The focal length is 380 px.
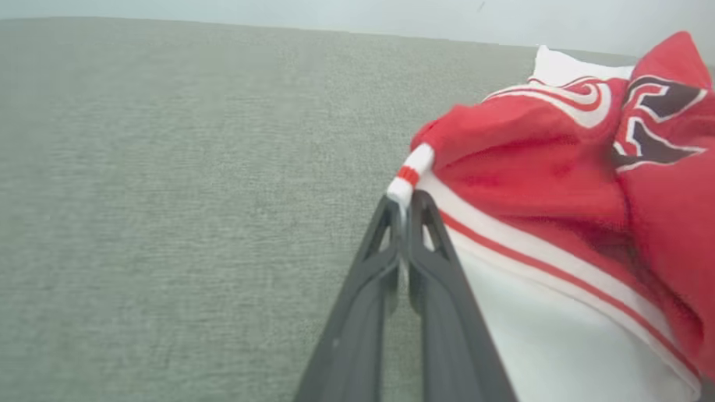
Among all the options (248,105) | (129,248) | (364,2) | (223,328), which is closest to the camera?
(223,328)

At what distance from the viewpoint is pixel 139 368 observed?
0.450ft

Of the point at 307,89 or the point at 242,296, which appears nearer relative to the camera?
the point at 242,296

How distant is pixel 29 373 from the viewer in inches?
5.30

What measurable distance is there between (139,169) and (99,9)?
1.454ft

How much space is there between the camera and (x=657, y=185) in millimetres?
133

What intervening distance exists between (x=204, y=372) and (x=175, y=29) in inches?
12.00

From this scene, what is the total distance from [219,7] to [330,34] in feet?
0.793

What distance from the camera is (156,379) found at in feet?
0.444

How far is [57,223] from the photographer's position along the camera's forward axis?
0.174 m

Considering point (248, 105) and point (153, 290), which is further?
point (248, 105)

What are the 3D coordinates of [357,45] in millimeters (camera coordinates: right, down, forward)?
(1, -142, 340)

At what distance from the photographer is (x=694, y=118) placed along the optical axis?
0.509ft

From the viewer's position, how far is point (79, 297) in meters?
0.152

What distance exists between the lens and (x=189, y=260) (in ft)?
0.538

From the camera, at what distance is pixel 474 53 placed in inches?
13.72

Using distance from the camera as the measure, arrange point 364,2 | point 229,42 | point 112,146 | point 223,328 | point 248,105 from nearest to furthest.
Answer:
point 223,328 → point 112,146 → point 248,105 → point 229,42 → point 364,2

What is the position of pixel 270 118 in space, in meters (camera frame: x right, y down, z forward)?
(-0.053, -0.051, 0.235)

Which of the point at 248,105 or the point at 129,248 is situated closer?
the point at 129,248

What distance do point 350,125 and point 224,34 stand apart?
0.178 metres

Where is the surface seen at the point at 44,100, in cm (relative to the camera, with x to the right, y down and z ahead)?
(-19.0, -6.1, 24.0)

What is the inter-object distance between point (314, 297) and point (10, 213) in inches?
5.61

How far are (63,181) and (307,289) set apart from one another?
0.133 m
